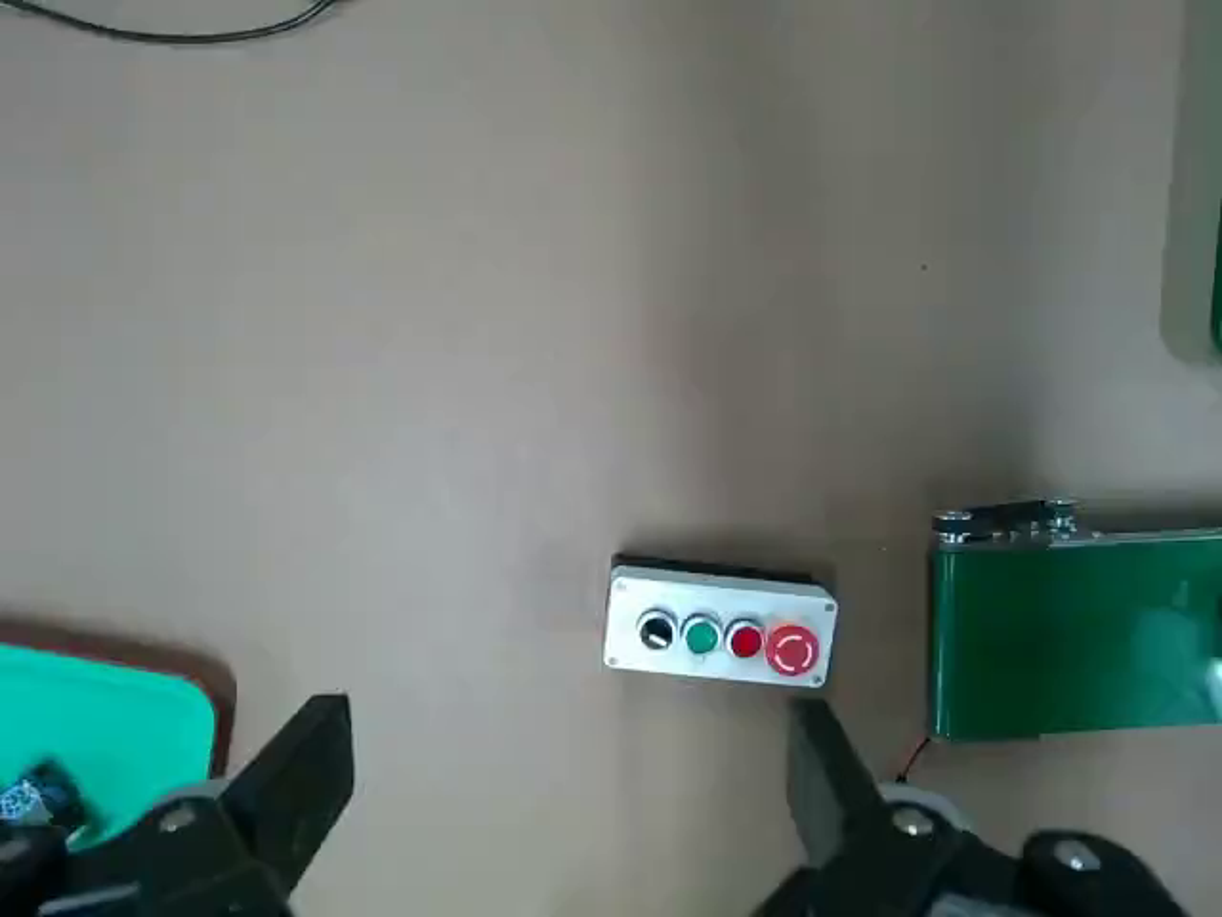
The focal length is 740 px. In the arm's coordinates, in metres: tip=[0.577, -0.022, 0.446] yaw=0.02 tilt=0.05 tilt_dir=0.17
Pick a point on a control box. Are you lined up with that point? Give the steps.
Control box: pixel (720, 619)
Going straight down, the gripper lands at: (586, 465)
Error right in the image ≈ 0.099 m
Error up in the image ≈ -0.109 m
Image right, in the arm's axes = (cos(yaw), sin(yaw)) = (cos(0.02), sin(0.02)) = (1.000, 0.020)
Image up, in the arm's axes = (-sin(yaw), cos(yaw)) = (-0.020, 1.000)
Move = error right * image right + error up * image up = 0.099 * (1.000, 0.020) + (-0.109) * (-0.020, 1.000) = (0.101, -0.107) m
Target = tip + move = (0.577, -0.022) + (0.101, -0.107) = (0.678, -0.129) m
Distance to move = sqrt(0.101^2 + (-0.107)^2) = 0.147 m
Lined up (within 0.02 m)? 0.147 >= 0.02, so no
